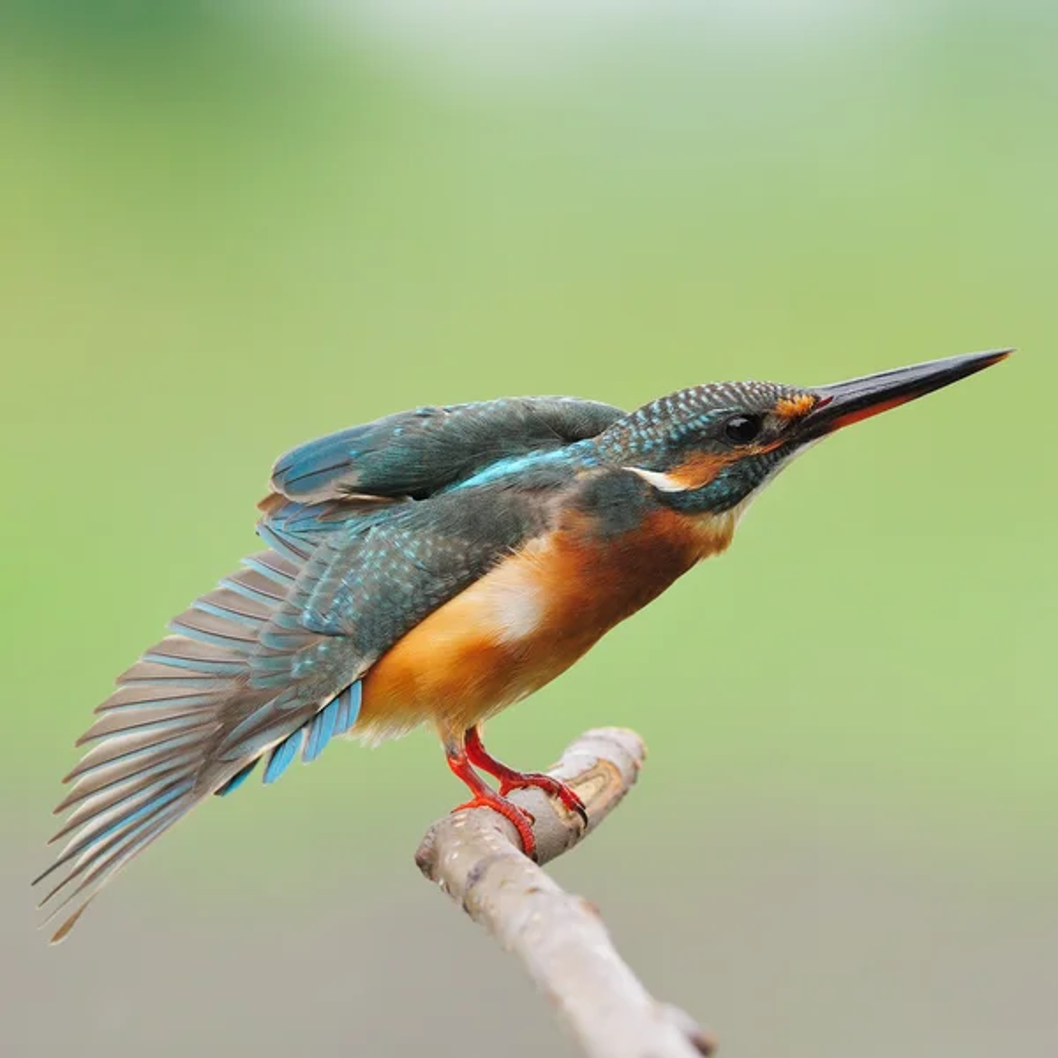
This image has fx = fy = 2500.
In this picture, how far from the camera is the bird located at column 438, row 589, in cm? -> 42 cm
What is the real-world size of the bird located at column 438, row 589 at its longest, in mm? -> 180 mm
